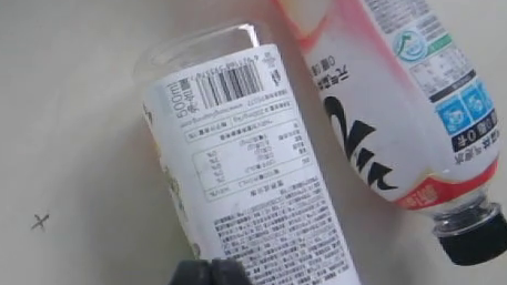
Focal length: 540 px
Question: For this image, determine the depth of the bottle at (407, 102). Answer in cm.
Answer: Around 22.6 cm

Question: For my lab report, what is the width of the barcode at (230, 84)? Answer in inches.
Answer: Around 0.5 in

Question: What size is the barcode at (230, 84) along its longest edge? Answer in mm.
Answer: Around 25 mm

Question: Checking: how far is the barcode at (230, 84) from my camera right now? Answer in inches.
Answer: Around 8.5 in

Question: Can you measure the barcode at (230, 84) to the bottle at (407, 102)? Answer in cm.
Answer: Around 7.5 cm

